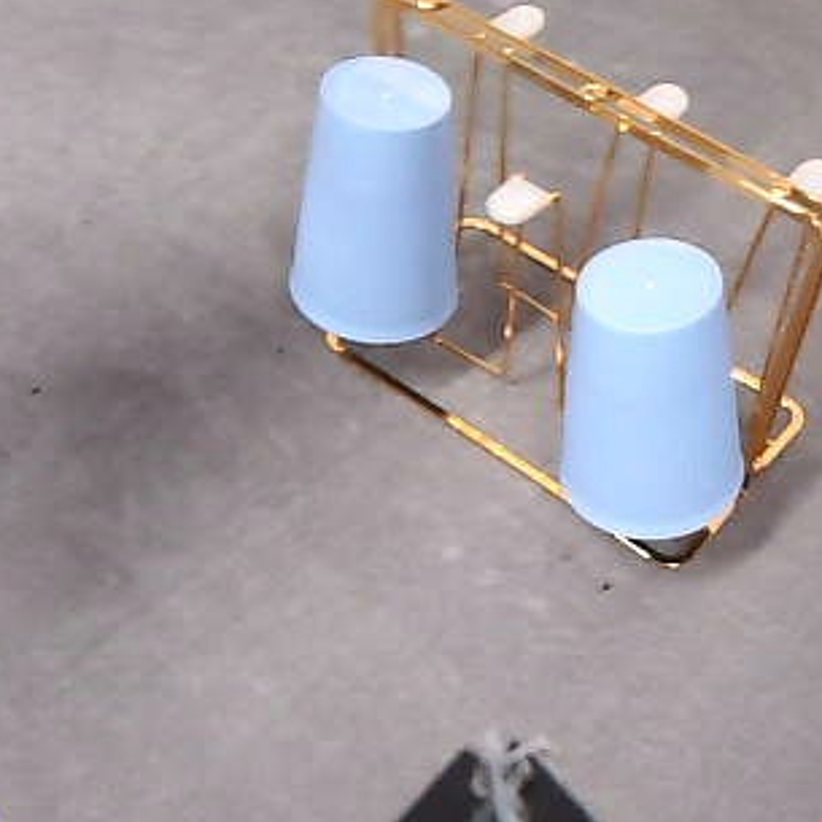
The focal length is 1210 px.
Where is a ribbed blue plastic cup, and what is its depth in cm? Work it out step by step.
Pixel: (373, 243)
Edges: (373, 57), (373, 343)
Size in pixels = 343 − 57 = 286 px
True size ≈ 11.9 cm
Distance = focal length × true size ÷ size in pixels = 1210 × 11.9 ÷ 286 = 50.3 cm
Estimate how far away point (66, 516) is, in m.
0.560
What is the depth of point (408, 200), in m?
0.510
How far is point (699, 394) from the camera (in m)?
0.475
